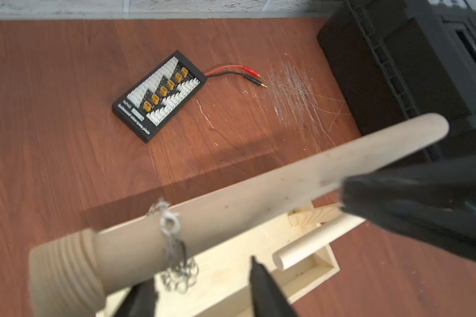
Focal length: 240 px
The estimated depth of the black connector board located at column 150, row 104 from the camera is 35.0 cm.
The left-right offset of the black connector board located at column 150, row 104 with respect to the end effector is 8.0 cm to the left.
